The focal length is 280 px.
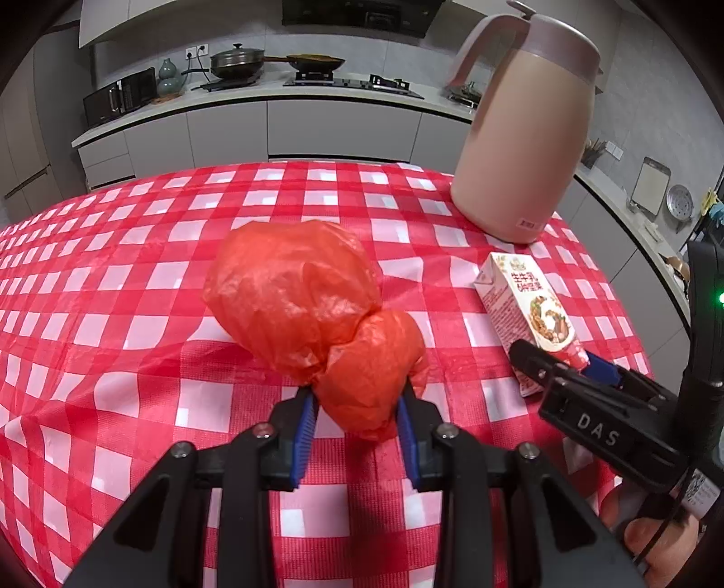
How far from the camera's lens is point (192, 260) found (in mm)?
199

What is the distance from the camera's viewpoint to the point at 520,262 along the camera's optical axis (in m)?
0.193

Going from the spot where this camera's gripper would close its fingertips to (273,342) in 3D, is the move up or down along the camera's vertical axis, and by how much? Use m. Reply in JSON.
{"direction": "up", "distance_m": 0.023}

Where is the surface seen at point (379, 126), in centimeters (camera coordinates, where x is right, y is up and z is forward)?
(13.3, 92.3, 118.5)

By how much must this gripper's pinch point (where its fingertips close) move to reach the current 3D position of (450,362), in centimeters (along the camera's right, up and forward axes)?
(6.5, -0.1, 4.2)

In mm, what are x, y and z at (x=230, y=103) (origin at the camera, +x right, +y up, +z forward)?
(-602, 1001, 978)

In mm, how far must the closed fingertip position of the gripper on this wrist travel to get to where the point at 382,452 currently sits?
46

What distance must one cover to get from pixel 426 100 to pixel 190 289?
1517mm

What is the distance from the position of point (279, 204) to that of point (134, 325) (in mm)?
176

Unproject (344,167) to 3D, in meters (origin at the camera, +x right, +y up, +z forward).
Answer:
(-0.011, 0.181, 0.323)

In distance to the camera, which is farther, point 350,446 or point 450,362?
point 450,362

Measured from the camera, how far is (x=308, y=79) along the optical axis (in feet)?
3.591

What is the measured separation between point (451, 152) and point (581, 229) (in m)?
0.863

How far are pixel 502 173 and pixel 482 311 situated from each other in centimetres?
14.1

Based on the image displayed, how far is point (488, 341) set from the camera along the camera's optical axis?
186 millimetres

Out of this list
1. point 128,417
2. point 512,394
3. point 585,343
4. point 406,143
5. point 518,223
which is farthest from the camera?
point 406,143

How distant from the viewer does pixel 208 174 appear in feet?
0.953

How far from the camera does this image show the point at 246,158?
4.060 ft

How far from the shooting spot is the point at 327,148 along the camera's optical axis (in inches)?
49.67

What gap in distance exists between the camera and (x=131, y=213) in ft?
0.766

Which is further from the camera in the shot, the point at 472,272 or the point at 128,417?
the point at 472,272

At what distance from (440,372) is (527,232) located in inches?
7.89

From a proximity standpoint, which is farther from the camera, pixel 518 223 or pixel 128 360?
pixel 518 223

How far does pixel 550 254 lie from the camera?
10.79 inches

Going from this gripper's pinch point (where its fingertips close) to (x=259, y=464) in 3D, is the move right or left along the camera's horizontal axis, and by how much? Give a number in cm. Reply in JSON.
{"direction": "left", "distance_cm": 2.6}

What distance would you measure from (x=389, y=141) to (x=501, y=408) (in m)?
1.462

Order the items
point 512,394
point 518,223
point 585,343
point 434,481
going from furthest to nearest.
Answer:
point 518,223 → point 585,343 → point 512,394 → point 434,481
